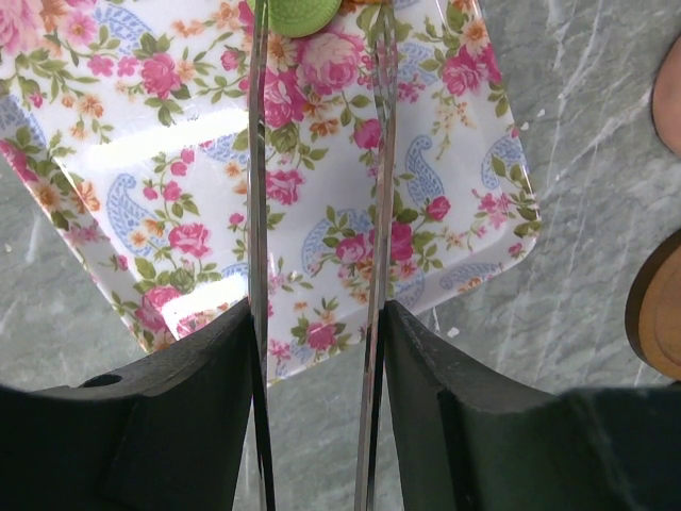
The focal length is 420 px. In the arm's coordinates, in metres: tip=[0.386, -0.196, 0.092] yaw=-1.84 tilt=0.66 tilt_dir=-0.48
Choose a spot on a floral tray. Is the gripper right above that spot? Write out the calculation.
Floral tray: pixel (123, 119)
Going straight down, the gripper lands at: (306, 259)
Error right in the image: about -0.083 m
Error up in the image: about 0.068 m
Image right, in the arm's axes = (cos(yaw), sin(yaw)) = (cos(-1.84), sin(-1.84)) = (-0.266, -0.964)
Image up, in the arm's axes = (-sin(yaw), cos(yaw)) = (0.964, -0.266)
Move = error right * image right + error up * image up = -0.083 * (-0.266, -0.964) + 0.068 * (0.964, -0.266) = (0.088, 0.062) m
Goal = tip + move = (0.386, -0.196) + (0.088, 0.062) = (0.474, -0.134) m
Length of the move = sqrt(0.088^2 + 0.062^2) = 0.108 m
Lined up (within 0.02 m)? 0.108 >= 0.02, so no
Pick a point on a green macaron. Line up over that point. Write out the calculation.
Green macaron: pixel (294, 18)
Going straight down, the gripper lands at: (306, 259)
Error right in the image: about -0.005 m
Error up in the image: about 0.110 m
Image right, in the arm's axes = (cos(yaw), sin(yaw)) = (cos(-1.84), sin(-1.84)) = (-0.266, -0.964)
Image up, in the arm's axes = (-sin(yaw), cos(yaw)) = (0.964, -0.266)
Move = error right * image right + error up * image up = -0.005 * (-0.266, -0.964) + 0.110 * (0.964, -0.266) = (0.107, -0.024) m
Goal = tip + move = (0.386, -0.196) + (0.107, -0.024) = (0.493, -0.220) m
Length of the move = sqrt(0.107^2 + (-0.024)^2) = 0.110 m
Lined up before moving (within 0.02 m)? 0.110 >= 0.02, so no
